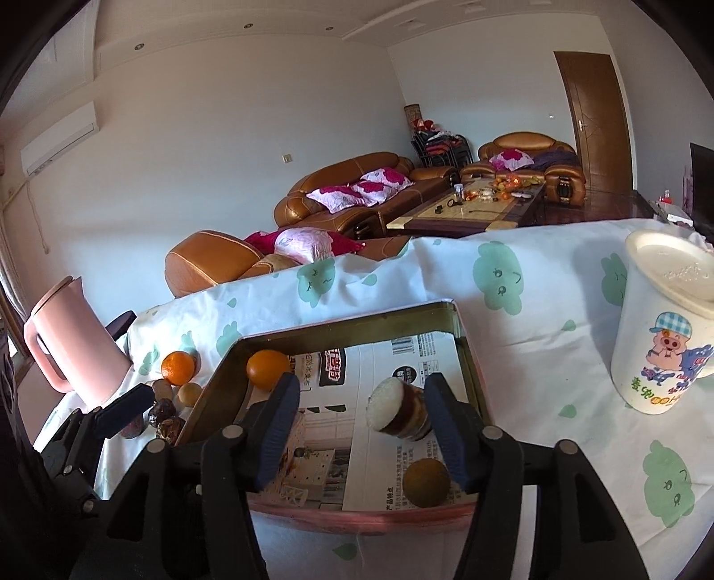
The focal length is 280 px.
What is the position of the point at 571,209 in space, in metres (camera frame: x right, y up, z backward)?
(2.343, 1.082, -2.231)

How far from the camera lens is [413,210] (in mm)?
1761

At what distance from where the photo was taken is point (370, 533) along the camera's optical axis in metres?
0.11

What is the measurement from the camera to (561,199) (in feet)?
7.36

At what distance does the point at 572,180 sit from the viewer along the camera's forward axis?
204.1 centimetres

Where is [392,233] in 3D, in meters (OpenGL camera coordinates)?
(0.200, 0.461, -1.654)

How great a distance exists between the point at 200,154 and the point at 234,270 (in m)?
1.68

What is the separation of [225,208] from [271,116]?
1.14m

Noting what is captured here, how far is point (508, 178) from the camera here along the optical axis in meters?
1.71

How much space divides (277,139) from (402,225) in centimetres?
187.5

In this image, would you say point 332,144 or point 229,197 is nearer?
point 229,197

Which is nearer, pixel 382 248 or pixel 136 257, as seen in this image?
pixel 382 248

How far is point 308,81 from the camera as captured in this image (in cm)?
242.0

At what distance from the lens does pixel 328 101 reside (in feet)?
8.81

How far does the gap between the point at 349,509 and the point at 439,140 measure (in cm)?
419.6

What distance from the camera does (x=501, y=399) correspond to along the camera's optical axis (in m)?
0.16

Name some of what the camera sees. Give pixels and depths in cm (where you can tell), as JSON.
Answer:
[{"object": "white lidded cartoon cup", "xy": [661, 321]}, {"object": "pink pitcher", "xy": [72, 348]}, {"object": "small brownish fruit", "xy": [426, 483], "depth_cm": 11.9}]

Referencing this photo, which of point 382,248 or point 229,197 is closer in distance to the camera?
point 382,248
